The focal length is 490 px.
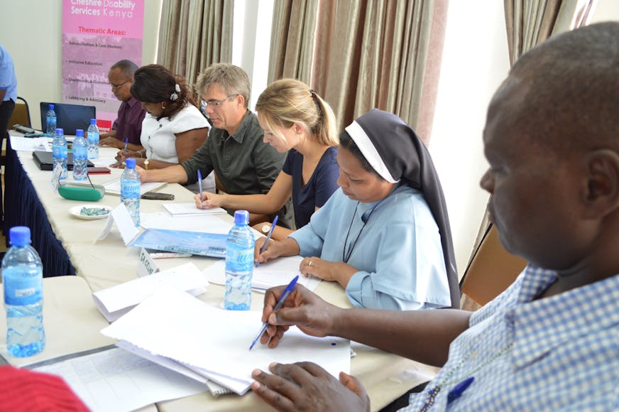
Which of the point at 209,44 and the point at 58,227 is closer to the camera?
the point at 58,227

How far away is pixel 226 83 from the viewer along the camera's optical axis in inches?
110

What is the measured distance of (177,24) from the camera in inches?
212

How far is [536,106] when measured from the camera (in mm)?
638

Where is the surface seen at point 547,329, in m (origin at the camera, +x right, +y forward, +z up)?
(0.33, 0.68, -0.17)

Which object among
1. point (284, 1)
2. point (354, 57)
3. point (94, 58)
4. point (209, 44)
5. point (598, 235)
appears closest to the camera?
point (598, 235)

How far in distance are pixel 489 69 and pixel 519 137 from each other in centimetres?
200

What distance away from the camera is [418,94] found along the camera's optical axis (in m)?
2.62

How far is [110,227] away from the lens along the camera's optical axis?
1.74 m

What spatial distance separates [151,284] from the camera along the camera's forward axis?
1.29 meters

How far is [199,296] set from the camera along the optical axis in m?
1.34

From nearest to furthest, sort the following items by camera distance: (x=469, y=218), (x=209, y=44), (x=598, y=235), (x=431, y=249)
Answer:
(x=598, y=235) → (x=431, y=249) → (x=469, y=218) → (x=209, y=44)

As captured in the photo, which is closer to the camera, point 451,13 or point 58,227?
point 58,227

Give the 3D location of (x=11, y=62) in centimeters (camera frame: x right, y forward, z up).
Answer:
(-251, 410, 121)

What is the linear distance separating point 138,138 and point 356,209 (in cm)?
284

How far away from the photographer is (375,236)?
4.92ft

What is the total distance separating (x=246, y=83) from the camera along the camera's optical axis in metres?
2.88

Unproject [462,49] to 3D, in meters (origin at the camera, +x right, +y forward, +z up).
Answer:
(0.81, 2.60, 0.83)

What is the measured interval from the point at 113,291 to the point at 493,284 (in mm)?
1334

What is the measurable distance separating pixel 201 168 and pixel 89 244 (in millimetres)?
1383

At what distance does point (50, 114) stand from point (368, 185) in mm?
3406

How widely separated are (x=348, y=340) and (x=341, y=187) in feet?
1.99

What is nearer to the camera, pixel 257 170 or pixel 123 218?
pixel 123 218
